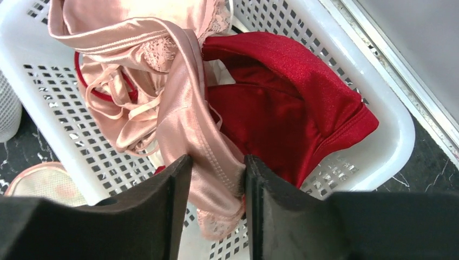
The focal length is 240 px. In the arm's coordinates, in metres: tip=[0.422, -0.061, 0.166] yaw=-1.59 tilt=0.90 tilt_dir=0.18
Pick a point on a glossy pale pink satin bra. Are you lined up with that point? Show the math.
Glossy pale pink satin bra: at (142, 80)
Spot straight below the gripper: (216, 159)
Offset right in the picture ≈ -0.100 m
Offset up in the picture ≈ 0.070 m
Picture right, in the arm's axes = (cos(yaw), sin(yaw)) = (cos(-1.59), sin(-1.59)) = (-0.019, -1.000)
Picture up, in the arm's axes = (-sin(yaw), cos(yaw)) = (1.000, -0.019)
Move = offset right · picture right + offset up · picture up = -0.100 · (-0.019, -1.000) + 0.070 · (1.000, -0.019) = (0.072, 0.099) m
Goal = tip + move = (0.422, -0.061) + (0.072, 0.099) = (0.494, 0.038) m
Distance to move = √(0.072² + 0.099²) = 0.122 m
Lined up (within 0.02 m)? 0.122 ≥ 0.02, so no
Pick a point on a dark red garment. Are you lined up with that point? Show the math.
Dark red garment: at (297, 117)
Spot straight below the gripper: (216, 159)
Offset right in the picture ≈ 0.052 m
Offset up in the picture ≈ 0.028 m
Picture right, in the arm's axes = (cos(yaw), sin(yaw)) = (cos(-1.59), sin(-1.59)) = (-0.019, -1.000)
Picture up, in the arm's axes = (-sin(yaw), cos(yaw)) = (1.000, -0.019)
Move = offset right · picture right + offset up · picture up = 0.052 · (-0.019, -1.000) + 0.028 · (1.000, -0.019) = (0.027, -0.053) m
Goal = tip + move = (0.422, -0.061) + (0.027, -0.053) = (0.449, -0.114) m
Distance to move = √(0.027² + (-0.053)²) = 0.059 m
Lined up (within 0.02 m)? 0.059 ≥ 0.02, so no
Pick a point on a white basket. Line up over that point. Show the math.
White basket: at (35, 59)
Spot straight below the gripper: (216, 159)
Offset right in the picture ≈ -0.223 m
Offset up in the picture ≈ 0.098 m
Picture right, in the arm's axes = (cos(yaw), sin(yaw)) = (cos(-1.59), sin(-1.59)) = (-0.019, -1.000)
Picture up, in the arm's axes = (-sin(yaw), cos(yaw)) = (1.000, -0.019)
Move = offset right · picture right + offset up · picture up = -0.223 · (-0.019, -1.000) + 0.098 · (1.000, -0.019) = (0.102, 0.221) m
Goal = tip + move = (0.422, -0.061) + (0.102, 0.221) = (0.524, 0.160) m
Distance to move = √(0.102² + 0.221²) = 0.243 m
Lined up before moving (within 0.02 m)? 0.243 ≥ 0.02, so no
